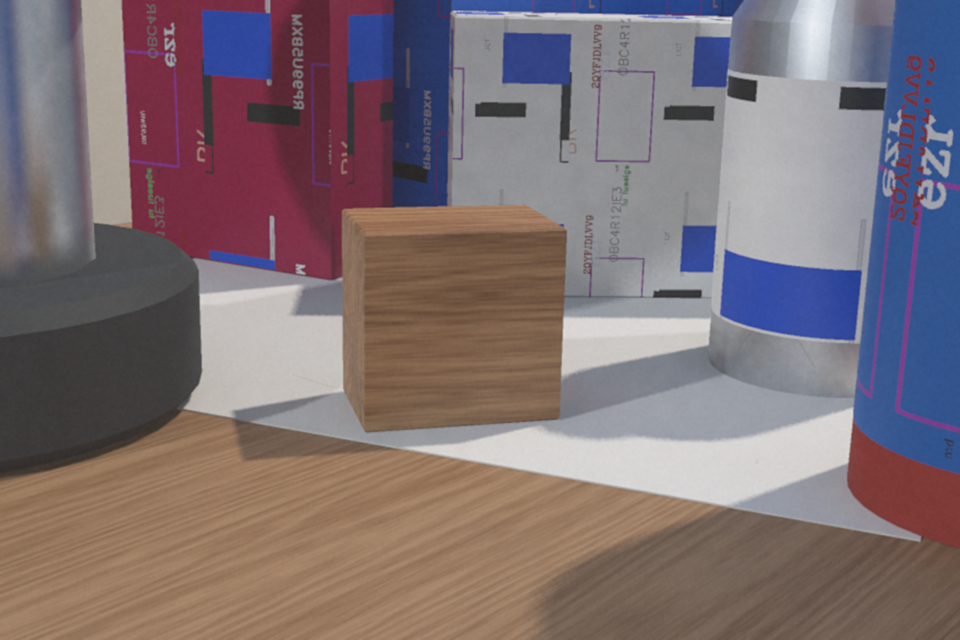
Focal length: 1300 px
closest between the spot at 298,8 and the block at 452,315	block at 452,315
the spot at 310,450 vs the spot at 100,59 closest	spot at 310,450
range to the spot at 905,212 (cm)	25
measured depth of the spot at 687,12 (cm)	56
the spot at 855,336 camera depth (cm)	34
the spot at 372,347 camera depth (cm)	30
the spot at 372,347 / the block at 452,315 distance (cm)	2
